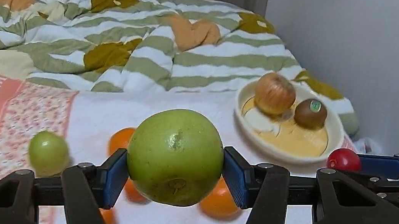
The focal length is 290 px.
- How wide does the big green apple at pixel (175, 158) measure?
- 1.8 inches wide.
- Which object lies further away from the lens, the big green apple at pixel (175, 158) or the red tomato at pixel (344, 160)?
- The red tomato.
